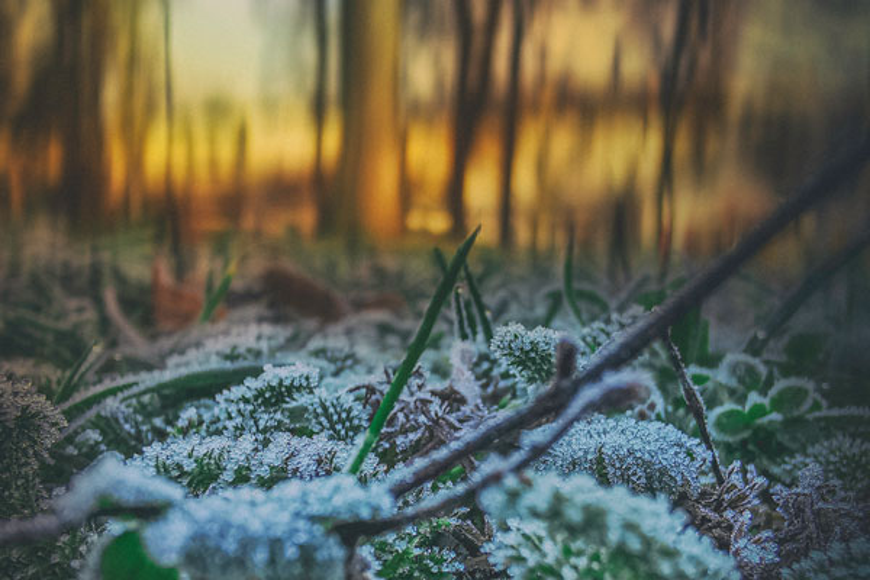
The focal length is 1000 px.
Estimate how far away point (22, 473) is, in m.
0.240
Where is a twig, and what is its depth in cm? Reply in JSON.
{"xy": [515, 460], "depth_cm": 20.0}
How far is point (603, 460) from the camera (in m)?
0.240
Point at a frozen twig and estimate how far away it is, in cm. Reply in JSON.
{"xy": [693, 403], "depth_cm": 24.2}
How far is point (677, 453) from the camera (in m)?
0.240
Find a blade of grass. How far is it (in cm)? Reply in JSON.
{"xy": [412, 351], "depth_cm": 24.0}
